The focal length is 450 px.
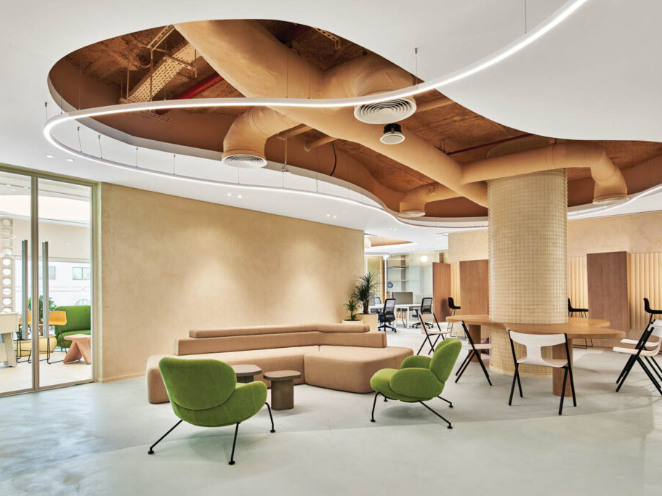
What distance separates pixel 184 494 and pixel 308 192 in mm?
5052

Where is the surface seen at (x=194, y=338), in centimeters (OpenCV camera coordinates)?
(-198, 132, 645)

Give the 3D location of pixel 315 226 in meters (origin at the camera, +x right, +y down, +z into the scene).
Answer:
(-0.42, -0.56, 11.58)

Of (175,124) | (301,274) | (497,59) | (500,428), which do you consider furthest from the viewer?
(301,274)

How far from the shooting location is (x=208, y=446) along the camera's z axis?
4.09 m

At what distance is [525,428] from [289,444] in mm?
2424

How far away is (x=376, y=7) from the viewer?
2700mm

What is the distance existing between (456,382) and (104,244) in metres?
5.90

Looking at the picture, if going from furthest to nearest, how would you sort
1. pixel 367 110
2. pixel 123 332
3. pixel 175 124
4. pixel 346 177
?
pixel 346 177 → pixel 123 332 → pixel 175 124 → pixel 367 110

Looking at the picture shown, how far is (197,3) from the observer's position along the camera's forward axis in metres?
2.65

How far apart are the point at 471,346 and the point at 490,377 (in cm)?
56

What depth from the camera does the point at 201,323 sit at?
28.3 feet

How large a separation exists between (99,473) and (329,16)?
3757 millimetres

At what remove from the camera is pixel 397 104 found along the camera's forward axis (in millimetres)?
3809

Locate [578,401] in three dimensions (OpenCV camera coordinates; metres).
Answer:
(3.09, 1.92, 5.70)

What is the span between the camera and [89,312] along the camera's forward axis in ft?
23.3

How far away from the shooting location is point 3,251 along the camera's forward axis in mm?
6234

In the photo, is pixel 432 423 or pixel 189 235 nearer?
pixel 432 423

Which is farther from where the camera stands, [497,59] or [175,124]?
[175,124]

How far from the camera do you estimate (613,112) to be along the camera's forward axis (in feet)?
14.2

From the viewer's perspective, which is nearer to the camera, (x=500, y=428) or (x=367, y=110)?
(x=367, y=110)

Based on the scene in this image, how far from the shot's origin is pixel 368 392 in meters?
6.01

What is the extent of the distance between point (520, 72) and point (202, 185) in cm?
537
